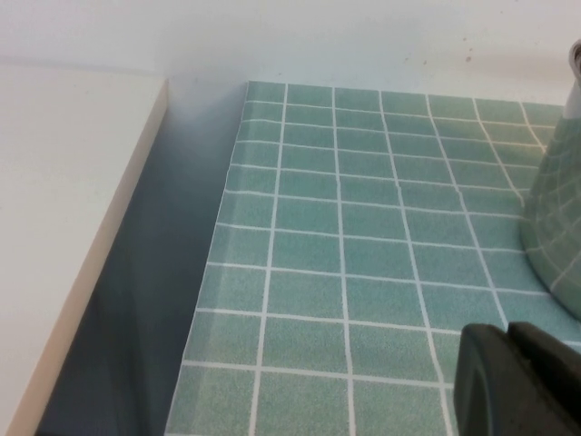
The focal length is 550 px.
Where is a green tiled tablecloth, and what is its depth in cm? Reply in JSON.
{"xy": [363, 228], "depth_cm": 41.3}
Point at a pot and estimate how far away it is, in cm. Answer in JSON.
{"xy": [558, 219], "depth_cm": 35.3}
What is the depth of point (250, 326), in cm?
33.1
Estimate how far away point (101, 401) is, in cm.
80.0
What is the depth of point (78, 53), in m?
0.577
